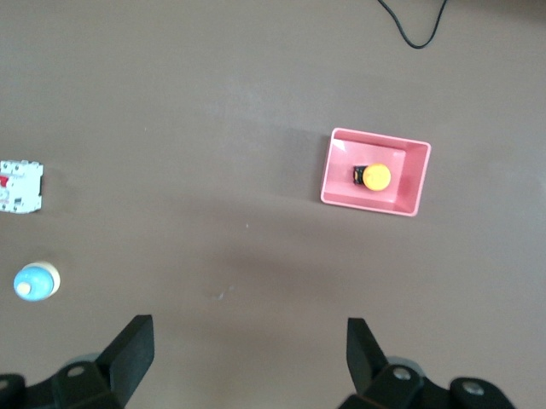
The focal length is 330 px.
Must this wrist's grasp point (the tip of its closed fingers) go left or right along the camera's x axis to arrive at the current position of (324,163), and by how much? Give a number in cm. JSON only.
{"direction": "right", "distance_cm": 9.2}

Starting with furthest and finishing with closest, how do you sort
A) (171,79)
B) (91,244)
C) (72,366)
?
(91,244) > (171,79) > (72,366)

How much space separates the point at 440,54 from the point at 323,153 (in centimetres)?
23.9

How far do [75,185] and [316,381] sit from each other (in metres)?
0.544

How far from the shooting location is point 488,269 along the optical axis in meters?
0.566

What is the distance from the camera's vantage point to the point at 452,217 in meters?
0.553

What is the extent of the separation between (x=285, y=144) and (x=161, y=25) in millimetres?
268

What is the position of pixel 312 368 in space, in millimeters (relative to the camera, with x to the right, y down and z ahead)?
(68, 295, 594)

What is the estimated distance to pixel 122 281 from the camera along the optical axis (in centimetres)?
57.3

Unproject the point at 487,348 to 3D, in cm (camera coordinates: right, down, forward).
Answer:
(38.1, 25.7, 58.7)

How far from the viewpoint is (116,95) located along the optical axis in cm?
52.7

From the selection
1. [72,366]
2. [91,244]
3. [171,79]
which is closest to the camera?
[72,366]

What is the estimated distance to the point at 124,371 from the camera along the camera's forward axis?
119 mm

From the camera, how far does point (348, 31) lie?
0.512 meters

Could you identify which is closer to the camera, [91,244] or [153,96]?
[153,96]

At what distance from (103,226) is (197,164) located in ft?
0.639

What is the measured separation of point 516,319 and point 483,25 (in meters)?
0.500

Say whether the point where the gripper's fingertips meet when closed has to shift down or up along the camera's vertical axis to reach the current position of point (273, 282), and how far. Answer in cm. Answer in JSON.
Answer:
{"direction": "down", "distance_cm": 7.3}

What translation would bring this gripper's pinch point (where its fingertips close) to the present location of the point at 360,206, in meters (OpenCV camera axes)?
(0.138, -0.059, 0.328)

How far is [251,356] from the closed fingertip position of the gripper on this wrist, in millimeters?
478

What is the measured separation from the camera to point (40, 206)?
553 mm

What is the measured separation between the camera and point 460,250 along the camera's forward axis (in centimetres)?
56.1

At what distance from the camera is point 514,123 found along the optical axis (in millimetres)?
530

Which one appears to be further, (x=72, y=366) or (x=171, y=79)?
(x=171, y=79)

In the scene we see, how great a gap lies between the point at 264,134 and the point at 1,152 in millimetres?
436

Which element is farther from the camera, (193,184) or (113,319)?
(113,319)

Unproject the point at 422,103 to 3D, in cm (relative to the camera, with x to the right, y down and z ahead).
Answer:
(23.7, -16.4, 52.6)
